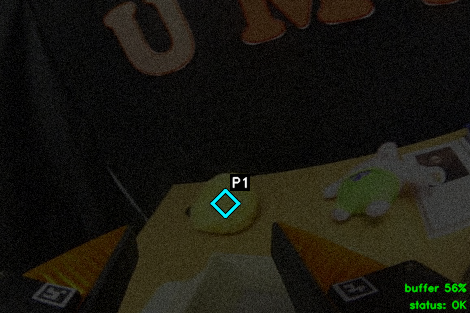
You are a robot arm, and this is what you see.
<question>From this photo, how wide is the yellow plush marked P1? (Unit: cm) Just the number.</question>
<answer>14.4</answer>
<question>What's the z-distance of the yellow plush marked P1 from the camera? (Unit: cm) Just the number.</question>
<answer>51.5</answer>
